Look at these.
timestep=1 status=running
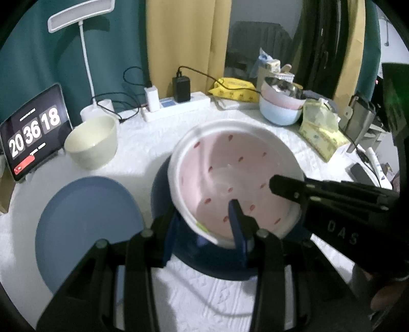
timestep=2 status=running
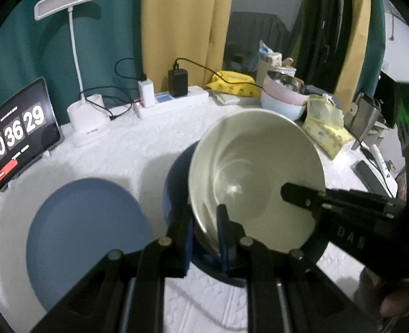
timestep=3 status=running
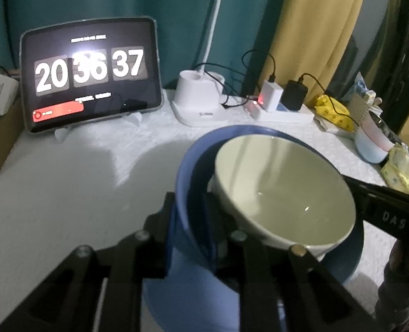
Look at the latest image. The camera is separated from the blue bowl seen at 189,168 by 147 mm.
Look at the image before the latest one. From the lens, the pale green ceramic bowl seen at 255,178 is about 182 mm away.
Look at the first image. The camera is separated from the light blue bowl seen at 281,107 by 316 mm.
